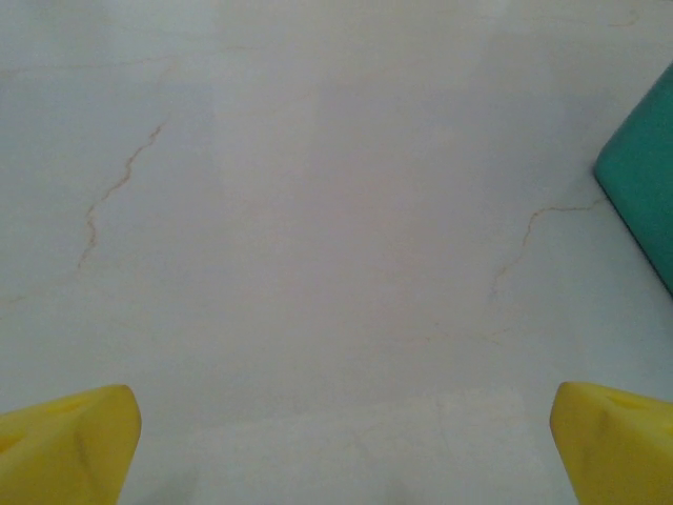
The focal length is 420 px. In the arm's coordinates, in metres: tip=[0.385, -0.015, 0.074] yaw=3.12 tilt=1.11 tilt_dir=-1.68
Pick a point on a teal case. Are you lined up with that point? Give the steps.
Teal case: at (634, 165)
Going straight down, the gripper lands at: (316, 460)
Offset right in the picture: about 0.165 m
Offset up in the picture: about 0.141 m
Picture right, in the arm's axes = (cos(yaw), sin(yaw)) = (cos(3.12), sin(3.12)) = (-1.000, 0.022)
Picture up, in the arm's axes = (-sin(yaw), cos(yaw)) = (-0.022, -1.000)
Move = offset right * picture right + offset up * picture up = 0.165 * (-1.000, 0.022) + 0.141 * (-0.022, -1.000) = (-0.168, -0.137) m
New position = tip + move = (0.385, -0.015) + (-0.168, -0.137) = (0.217, -0.152) m
Distance to move = sqrt((-0.168)^2 + (-0.137)^2) = 0.217 m
Lined up (within 0.02 m)? 0.217 >= 0.02, so no
